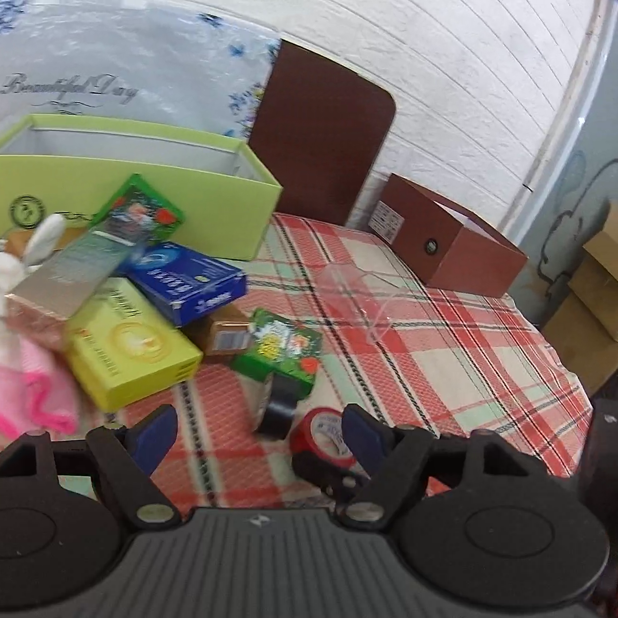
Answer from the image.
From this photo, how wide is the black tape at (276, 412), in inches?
0.9 in.
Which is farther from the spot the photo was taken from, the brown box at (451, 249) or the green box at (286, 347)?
The brown box.
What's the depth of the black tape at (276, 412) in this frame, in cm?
21.1 cm.
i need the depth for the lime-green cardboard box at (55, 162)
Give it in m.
0.230 m.
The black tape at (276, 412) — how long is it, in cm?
4.1 cm.
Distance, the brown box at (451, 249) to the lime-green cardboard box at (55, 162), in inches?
18.8 in.
